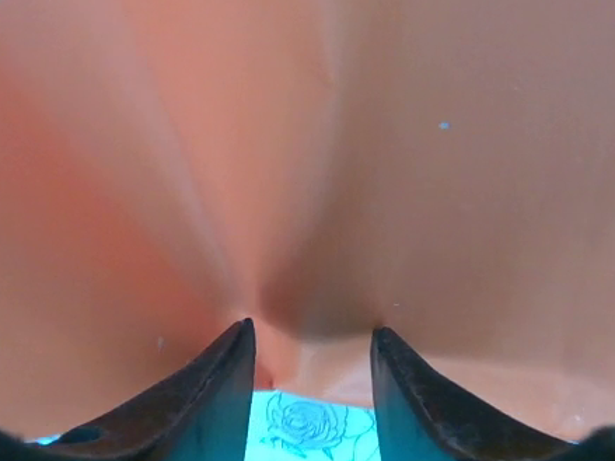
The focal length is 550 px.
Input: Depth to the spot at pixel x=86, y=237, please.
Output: 0.151 m.
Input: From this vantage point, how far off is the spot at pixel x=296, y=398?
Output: Somewhere near 0.171 m.
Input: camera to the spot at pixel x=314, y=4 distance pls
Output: The spot at pixel x=314, y=4 sits about 0.126 m away.
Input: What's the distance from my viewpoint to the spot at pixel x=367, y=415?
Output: Roughly 0.169 m.
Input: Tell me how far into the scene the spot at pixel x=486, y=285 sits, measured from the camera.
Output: 0.145 m.
